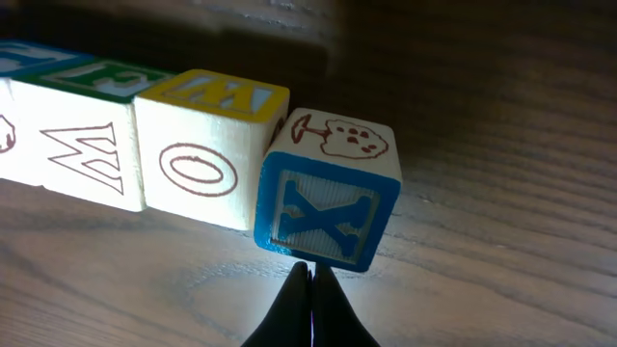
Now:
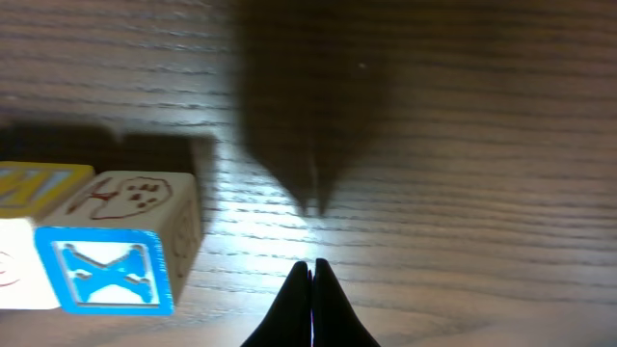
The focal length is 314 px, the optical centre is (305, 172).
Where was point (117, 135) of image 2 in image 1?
[328, 57]
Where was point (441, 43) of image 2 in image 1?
out of view
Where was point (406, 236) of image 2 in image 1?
[612, 236]
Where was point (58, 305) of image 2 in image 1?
[252, 229]
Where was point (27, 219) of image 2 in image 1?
[258, 128]
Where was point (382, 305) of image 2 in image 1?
[539, 305]
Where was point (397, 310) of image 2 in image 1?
[554, 316]
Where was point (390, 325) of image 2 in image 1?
[538, 329]
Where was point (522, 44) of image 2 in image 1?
out of view
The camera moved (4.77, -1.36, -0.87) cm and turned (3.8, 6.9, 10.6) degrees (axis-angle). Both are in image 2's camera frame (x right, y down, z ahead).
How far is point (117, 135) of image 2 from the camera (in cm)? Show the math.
Match in image 1: (328, 57)
Lens distortion: small
With the camera's turn undone = (328, 57) rotated by (-3.8, -6.9, -10.6) degrees = (271, 81)
Parallax in x = 271 - 117 = 154 px
Pixels from centre = 271 - 305 = -34 px
Depth = (focal length · move right - pixels from centre · move ahead) / parallax = (314 · 4.77 - (-34) · (-0.87)) / 154 = (1497.78 - 29.58) / 154 = 1468.2 / 154 = 9.5 cm
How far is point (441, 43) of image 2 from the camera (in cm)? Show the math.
Match in image 1: out of view, so can't triangulate
Depth ≈ 8.6 cm
